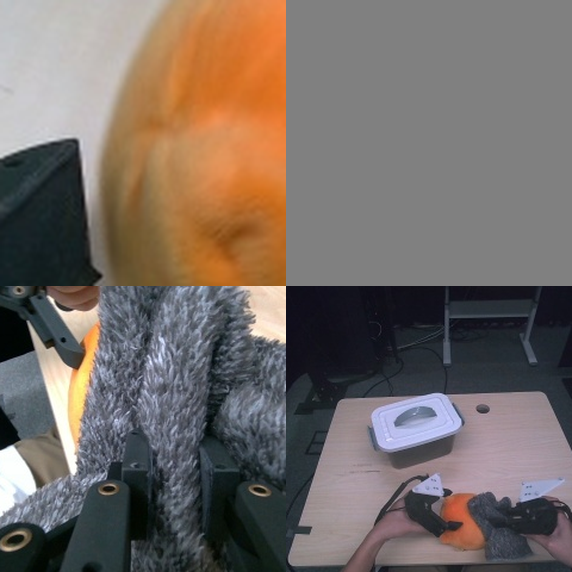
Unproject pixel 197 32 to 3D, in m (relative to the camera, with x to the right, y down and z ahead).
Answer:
(0.008, -0.017, 0.095)

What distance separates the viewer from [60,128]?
20.6 cm

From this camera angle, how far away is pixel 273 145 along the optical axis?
0.08 metres

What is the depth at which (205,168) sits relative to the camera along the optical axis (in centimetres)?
8.4

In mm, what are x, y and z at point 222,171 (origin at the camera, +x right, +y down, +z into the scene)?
(11, 4, 82)

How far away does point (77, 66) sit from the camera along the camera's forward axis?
22.0 centimetres

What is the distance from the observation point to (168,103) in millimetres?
96

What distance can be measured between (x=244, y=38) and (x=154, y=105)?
1.8 cm

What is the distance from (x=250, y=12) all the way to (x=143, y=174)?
0.096ft

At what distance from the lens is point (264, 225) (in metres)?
0.08

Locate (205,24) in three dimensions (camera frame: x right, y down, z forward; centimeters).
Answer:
(1.0, -1.8, 9.5)

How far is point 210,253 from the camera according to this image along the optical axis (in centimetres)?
8.3

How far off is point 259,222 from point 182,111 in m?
0.02

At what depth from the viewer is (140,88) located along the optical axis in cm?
10.4

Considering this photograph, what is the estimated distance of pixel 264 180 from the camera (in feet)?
0.26
